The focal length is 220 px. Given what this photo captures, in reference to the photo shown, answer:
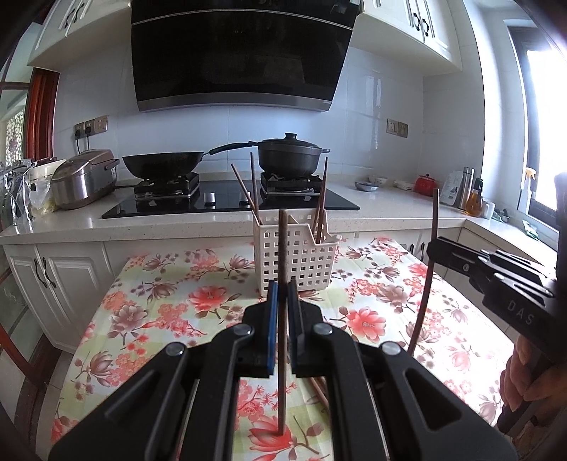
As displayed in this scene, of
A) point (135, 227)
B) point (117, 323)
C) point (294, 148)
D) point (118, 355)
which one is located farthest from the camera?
point (294, 148)

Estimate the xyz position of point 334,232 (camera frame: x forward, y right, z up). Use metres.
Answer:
(0.573, 0.137, 0.003)

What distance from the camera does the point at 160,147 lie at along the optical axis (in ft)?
2.940

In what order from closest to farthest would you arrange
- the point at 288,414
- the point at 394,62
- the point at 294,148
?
the point at 288,414, the point at 294,148, the point at 394,62

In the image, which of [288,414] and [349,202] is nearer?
[288,414]

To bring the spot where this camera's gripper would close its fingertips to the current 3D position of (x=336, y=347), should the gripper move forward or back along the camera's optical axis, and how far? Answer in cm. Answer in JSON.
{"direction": "back", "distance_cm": 6.3}

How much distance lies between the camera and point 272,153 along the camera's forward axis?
69.9cm

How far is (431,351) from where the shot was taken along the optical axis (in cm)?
26.5

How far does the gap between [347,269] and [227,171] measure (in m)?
0.773

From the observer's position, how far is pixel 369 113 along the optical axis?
3.405 feet

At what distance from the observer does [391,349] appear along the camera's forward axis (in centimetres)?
6.3

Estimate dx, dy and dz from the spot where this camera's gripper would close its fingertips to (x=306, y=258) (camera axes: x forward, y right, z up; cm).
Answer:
(25.9, 4.3, -1.0)

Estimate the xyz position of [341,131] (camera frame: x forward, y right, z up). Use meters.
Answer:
(1.054, 0.315, 0.550)

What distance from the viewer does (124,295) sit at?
35.5 cm

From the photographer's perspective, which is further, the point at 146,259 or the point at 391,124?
the point at 391,124

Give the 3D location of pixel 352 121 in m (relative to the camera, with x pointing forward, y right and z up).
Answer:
(1.042, 0.381, 0.610)

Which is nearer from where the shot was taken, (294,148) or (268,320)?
(268,320)

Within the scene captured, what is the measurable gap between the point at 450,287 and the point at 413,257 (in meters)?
0.163

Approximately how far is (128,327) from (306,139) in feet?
3.496

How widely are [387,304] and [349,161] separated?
93.3 centimetres

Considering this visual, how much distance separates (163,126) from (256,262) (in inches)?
35.39

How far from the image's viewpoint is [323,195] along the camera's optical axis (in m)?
0.433

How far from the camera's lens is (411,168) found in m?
1.216

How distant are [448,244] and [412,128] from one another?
1.386 m

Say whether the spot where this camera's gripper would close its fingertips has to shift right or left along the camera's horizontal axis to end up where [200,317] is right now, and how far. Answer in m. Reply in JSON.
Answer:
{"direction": "left", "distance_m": 0.142}

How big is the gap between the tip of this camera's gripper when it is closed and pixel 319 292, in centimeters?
31.8

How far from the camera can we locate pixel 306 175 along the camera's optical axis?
0.751 meters
